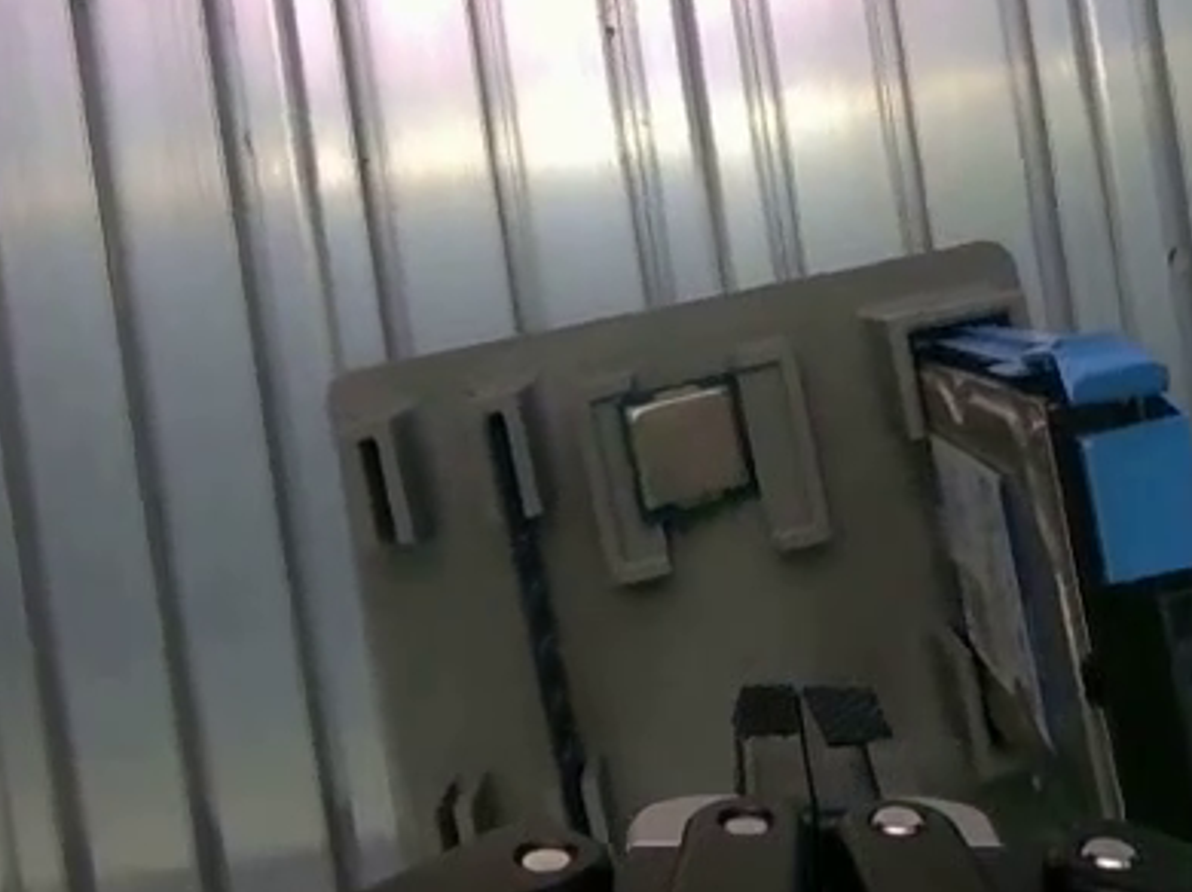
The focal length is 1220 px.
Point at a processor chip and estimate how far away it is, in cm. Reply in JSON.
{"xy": [680, 447], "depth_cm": 34.9}
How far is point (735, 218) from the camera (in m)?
0.37
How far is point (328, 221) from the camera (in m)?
0.37
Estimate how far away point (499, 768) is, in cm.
35.5
